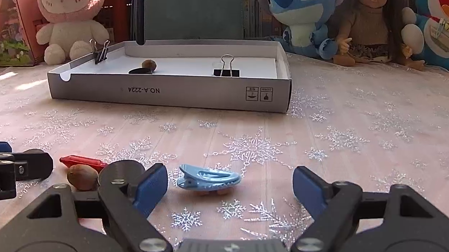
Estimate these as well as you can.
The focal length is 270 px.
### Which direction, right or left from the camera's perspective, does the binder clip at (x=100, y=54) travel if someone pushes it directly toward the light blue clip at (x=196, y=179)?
Right.

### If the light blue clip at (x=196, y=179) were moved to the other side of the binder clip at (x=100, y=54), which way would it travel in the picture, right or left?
Left.

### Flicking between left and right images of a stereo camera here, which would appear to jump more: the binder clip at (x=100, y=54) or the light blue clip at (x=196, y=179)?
The light blue clip.

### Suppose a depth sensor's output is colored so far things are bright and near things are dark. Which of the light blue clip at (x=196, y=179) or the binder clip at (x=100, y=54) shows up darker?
The light blue clip.

